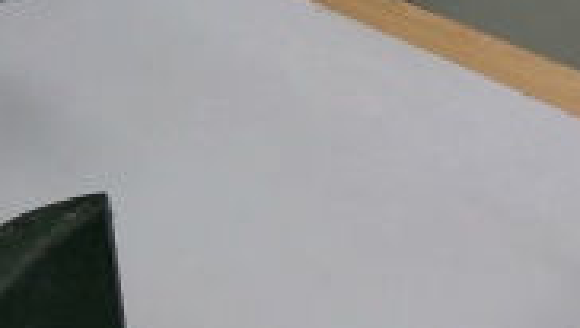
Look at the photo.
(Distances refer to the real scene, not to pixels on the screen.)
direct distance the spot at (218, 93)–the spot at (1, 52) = 18.0 cm
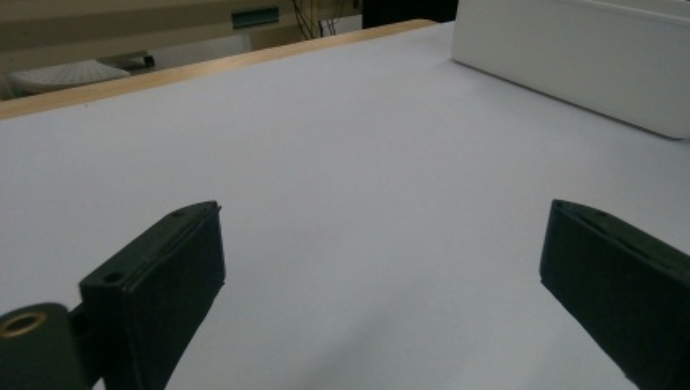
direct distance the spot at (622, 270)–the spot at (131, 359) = 9.4 cm
